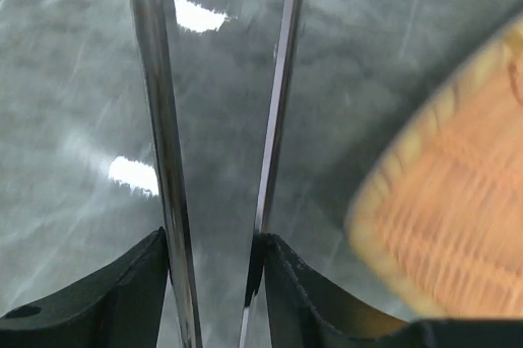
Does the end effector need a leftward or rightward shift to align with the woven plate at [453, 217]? right
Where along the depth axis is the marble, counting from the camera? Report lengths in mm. 176
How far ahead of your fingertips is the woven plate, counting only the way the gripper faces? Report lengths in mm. 13
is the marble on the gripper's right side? no
